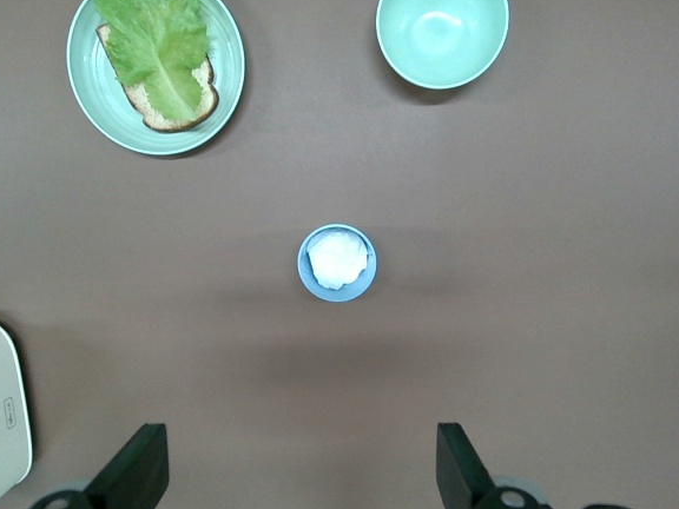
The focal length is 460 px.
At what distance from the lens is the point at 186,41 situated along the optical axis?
50.0 cm

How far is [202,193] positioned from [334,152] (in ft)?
0.548

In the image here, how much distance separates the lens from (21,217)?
55.7 cm

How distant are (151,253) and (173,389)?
0.591ft

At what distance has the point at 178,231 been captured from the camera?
559mm

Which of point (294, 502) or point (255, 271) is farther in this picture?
point (294, 502)

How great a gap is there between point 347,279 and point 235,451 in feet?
0.962

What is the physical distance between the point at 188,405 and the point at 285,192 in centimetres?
30.8

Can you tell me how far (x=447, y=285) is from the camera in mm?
567

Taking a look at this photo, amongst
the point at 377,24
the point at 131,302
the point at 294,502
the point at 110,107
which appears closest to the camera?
the point at 377,24

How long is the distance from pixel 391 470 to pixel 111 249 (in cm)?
46.3

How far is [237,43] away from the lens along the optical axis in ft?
1.667

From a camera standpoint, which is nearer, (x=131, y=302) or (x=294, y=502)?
(x=131, y=302)

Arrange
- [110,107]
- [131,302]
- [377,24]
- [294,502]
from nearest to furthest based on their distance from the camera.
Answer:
[377,24]
[110,107]
[131,302]
[294,502]

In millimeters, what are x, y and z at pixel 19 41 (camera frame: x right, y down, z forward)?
(-374, -248, 527)

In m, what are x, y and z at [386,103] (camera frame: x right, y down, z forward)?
(0.054, -0.176, 0.535)

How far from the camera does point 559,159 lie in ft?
1.784

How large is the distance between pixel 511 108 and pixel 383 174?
0.543 ft

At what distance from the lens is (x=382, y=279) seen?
0.566 meters

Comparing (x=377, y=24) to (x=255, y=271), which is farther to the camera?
(x=255, y=271)

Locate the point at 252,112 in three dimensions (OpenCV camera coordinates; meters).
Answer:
(-0.102, -0.167, 0.537)

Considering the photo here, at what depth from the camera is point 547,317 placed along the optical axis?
0.572m

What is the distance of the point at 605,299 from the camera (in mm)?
568
